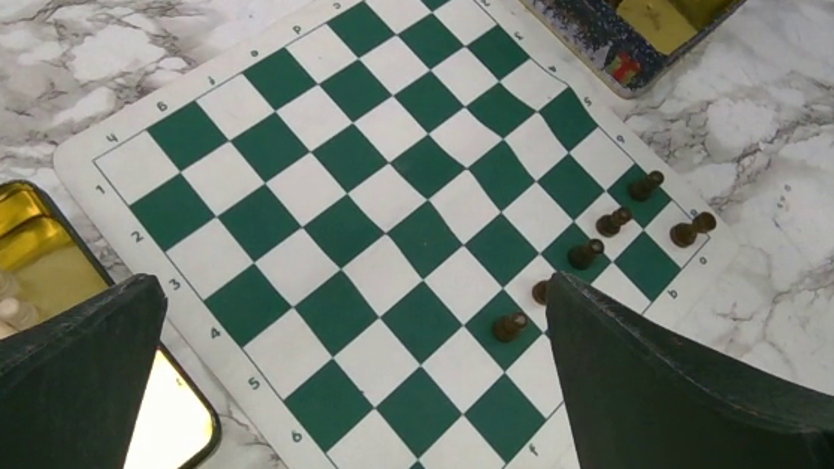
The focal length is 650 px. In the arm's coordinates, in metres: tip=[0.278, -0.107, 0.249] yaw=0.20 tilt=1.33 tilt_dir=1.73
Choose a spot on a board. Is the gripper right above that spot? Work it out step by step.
Board: at (348, 187)
Where the gripper would land: (291, 422)
Gap right in the image ~ 0.028 m
Gap up in the image ~ 0.144 m
Image right, in the arm's axes = (cos(yaw), sin(yaw)) = (cos(0.20), sin(0.20)) = (0.980, 0.199)
Image up, in the arm's axes = (-sin(yaw), cos(yaw)) = (-0.199, 0.980)
Move = gap right * image right + gap up * image up = 0.028 * (0.980, 0.199) + 0.144 * (-0.199, 0.980) = (-0.001, 0.147) m
Goal = tip + move = (0.278, -0.107) + (-0.001, 0.147) = (0.277, 0.040) m
Distance to move = sqrt((-0.001)**2 + 0.147**2) = 0.147 m
Lined up (within 0.02 m)? 0.147 >= 0.02, so no
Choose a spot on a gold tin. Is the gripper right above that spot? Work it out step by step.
Gold tin: at (11, 229)
Where the gripper would land: (291, 422)
Gap right in the image ~ -0.162 m
Gap up in the image ~ 0.096 m
Image right, in the arm's axes = (cos(yaw), sin(yaw)) = (cos(0.20), sin(0.20)) = (0.980, 0.199)
Image up, in the arm's axes = (-sin(yaw), cos(yaw)) = (-0.199, 0.980)
Move = gap right * image right + gap up * image up = -0.162 * (0.980, 0.199) + 0.096 * (-0.199, 0.980) = (-0.178, 0.062) m
Goal = tip + move = (0.278, -0.107) + (-0.178, 0.062) = (0.100, -0.045) m
Distance to move = sqrt((-0.178)**2 + 0.062**2) = 0.188 m
Lined up (within 0.02 m)? 0.188 >= 0.02, so no
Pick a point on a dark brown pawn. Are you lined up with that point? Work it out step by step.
Dark brown pawn: at (683, 232)
Where the gripper would land: (291, 422)
Gap right in the image ~ 0.261 m
Gap up in the image ~ 0.129 m
Image right, in the arm's axes = (cos(yaw), sin(yaw)) = (cos(0.20), sin(0.20)) = (0.980, 0.199)
Image up, in the arm's axes = (-sin(yaw), cos(yaw)) = (-0.199, 0.980)
Move = gap right * image right + gap up * image up = 0.261 * (0.980, 0.199) + 0.129 * (-0.199, 0.980) = (0.230, 0.178) m
Goal = tip + move = (0.278, -0.107) + (0.230, 0.178) = (0.508, 0.071) m
Distance to move = sqrt(0.230**2 + 0.178**2) = 0.291 m
Lined up (within 0.02 m)? 0.291 >= 0.02, so no
